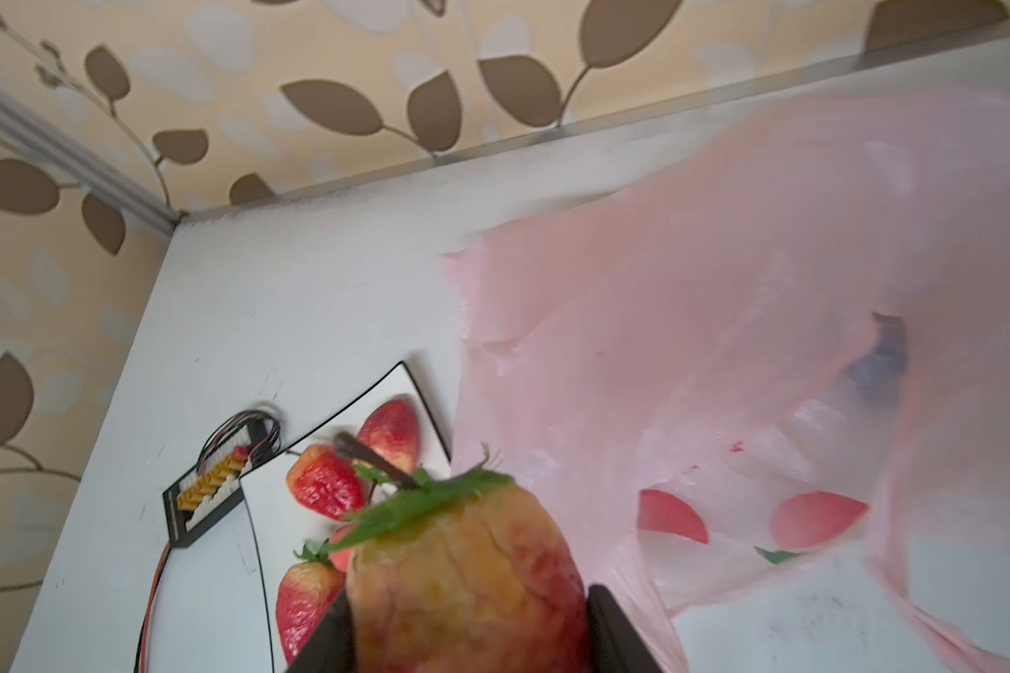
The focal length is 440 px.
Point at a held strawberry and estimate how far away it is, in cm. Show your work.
Position in the image: (468, 629)
Edge pixels: (353, 631), (587, 621)
Span in the image = √((587 - 353)² + (631 - 621)²) = 234 px
Real span ≈ 4.1 cm
Distance = focal length × real span / span in the image = 440 × 4.1 / 234 = 7.7 cm
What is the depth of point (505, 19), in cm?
40.6
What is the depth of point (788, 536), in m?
0.286
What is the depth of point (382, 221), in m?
0.532
